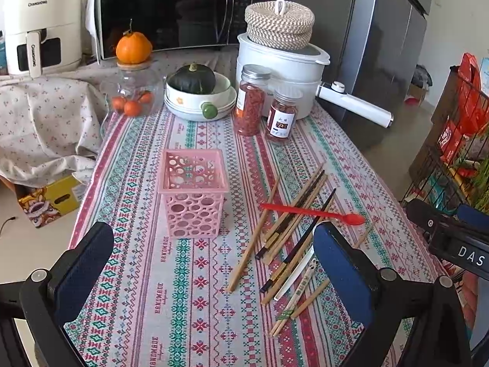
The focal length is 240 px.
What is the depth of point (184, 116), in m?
0.520
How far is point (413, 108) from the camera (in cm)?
183.9
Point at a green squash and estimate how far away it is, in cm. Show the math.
Location: (194, 78)
Edges: (172, 74), (215, 82)
Size in pixels = √((215 − 172)² + (82 − 74)²) = 44 px
True size ≈ 10.0 cm
Depth = focal length × true size ÷ size in pixels = 240 × 10.0 ÷ 44 = 54.5 cm
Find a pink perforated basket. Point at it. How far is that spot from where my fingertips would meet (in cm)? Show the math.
Where the fingertips would meet: at (214, 217), depth ≈ 13.1 cm
Pink perforated basket: at (192, 181), depth ≈ 33.5 cm
Ahead = object depth − fingertip depth = 33.5 − 13.1 = 20.4 cm
Right of the fingertips ≈ -3.1 cm
Down from the fingertips ≈ 0.2 cm
Distance = √(ahead² + right² + down²) = √(20.4² + (-3.1)² + 0.2²) = 20.6 cm
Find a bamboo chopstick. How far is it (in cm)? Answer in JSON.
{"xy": [238, 273], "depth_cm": 27.0}
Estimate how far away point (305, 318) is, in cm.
22.4
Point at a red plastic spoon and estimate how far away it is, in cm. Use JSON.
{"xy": [352, 218], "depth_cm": 34.7}
